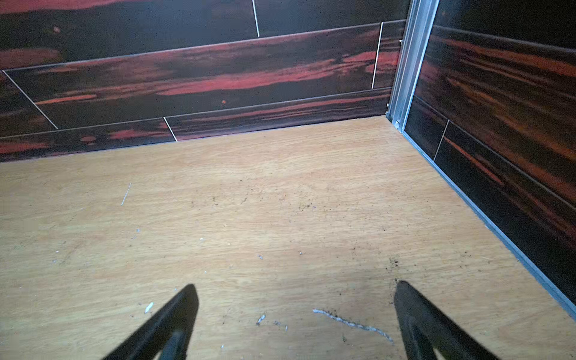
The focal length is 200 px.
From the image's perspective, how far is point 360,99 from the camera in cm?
44.8

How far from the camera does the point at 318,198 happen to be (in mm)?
274

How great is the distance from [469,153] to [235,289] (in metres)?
0.38

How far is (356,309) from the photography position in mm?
173

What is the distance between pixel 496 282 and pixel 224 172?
34.9 centimetres

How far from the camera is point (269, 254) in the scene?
22.0 cm

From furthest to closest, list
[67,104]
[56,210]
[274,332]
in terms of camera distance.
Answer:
[67,104] > [56,210] > [274,332]

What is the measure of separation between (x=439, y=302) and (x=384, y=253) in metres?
0.05

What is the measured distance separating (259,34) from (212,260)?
1.184ft

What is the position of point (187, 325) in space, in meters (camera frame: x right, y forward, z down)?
(-0.044, 0.087, 0.059)

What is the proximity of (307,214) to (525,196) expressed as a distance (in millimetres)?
267

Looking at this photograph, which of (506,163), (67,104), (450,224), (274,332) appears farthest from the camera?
(67,104)

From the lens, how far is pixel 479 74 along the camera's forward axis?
0.28 m

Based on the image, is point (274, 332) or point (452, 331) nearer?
point (452, 331)

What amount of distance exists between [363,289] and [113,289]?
249mm

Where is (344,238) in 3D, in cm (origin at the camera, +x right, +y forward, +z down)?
(6.2, 22.5, 6.2)

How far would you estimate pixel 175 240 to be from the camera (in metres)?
0.24

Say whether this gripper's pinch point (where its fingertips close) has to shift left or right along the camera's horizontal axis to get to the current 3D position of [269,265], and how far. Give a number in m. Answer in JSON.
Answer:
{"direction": "left", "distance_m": 0.021}

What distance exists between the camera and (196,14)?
0.34 m

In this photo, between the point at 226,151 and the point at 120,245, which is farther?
the point at 226,151

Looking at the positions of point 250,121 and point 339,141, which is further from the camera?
point 250,121

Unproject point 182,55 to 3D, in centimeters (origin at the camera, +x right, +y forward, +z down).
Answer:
(-20.0, 37.8, -21.6)

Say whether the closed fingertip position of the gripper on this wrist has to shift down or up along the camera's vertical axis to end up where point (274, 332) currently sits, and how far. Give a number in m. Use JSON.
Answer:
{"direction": "down", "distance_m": 0.068}

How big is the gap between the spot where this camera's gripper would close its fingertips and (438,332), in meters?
0.06

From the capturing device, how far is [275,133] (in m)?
0.42

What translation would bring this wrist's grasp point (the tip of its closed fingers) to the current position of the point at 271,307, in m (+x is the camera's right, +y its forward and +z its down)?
(-0.016, 0.085, 0.057)

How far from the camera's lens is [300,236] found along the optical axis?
233mm
